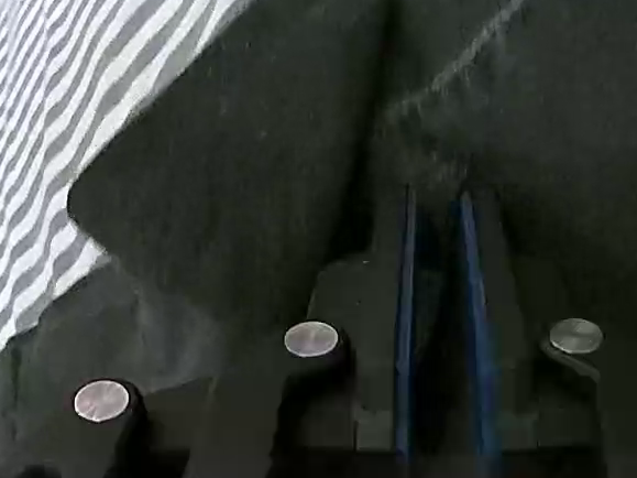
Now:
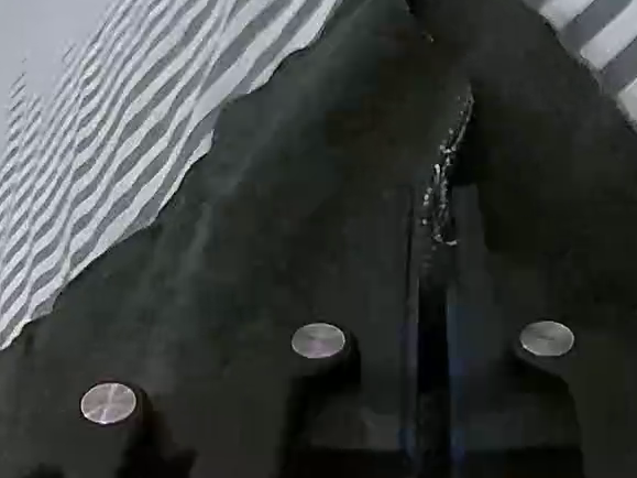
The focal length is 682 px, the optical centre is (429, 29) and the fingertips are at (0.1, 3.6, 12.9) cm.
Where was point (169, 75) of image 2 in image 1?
[153, 32]
